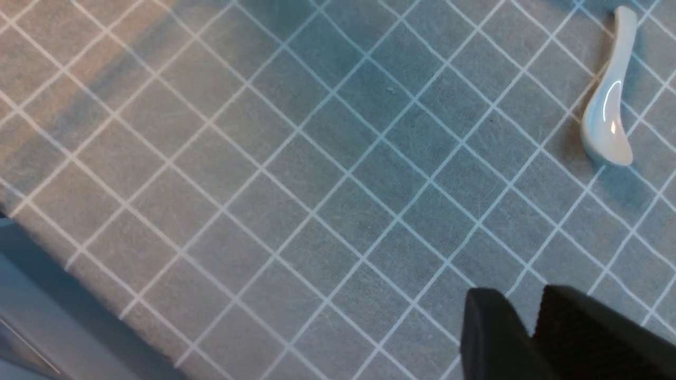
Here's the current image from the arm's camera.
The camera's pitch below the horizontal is 79 deg.
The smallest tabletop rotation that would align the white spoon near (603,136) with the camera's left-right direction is 75 deg.
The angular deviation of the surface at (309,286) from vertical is 90 deg.
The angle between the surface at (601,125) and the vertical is 75 deg.
